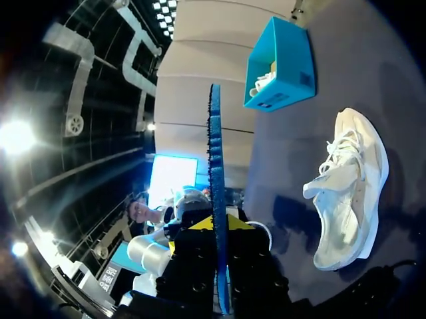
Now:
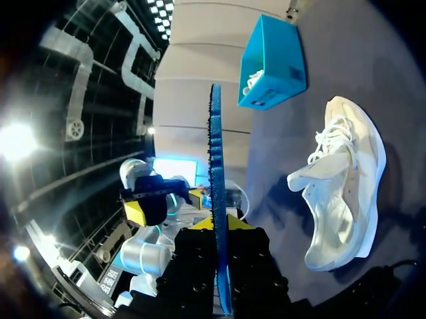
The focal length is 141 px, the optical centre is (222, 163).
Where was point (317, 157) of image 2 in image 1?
[327, 167]
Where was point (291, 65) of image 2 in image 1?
[301, 71]
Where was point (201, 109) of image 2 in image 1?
[203, 107]
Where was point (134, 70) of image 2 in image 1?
[135, 66]
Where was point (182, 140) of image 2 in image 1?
[183, 138]
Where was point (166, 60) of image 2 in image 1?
[168, 56]
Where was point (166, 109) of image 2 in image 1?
[168, 107]
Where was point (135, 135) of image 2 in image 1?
[134, 132]
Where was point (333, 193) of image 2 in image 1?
[339, 199]
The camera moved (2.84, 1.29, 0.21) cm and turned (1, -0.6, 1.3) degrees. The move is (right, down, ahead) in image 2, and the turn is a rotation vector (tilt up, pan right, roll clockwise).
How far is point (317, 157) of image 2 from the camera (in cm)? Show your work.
Same point in image 1: (327, 167)
Lens distortion: too large to triangulate
Estimated depth ≈ 18.5 cm
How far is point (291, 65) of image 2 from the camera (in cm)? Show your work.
Same point in image 1: (301, 71)
Lens distortion: too large to triangulate
Estimated depth ≈ 29.4 cm
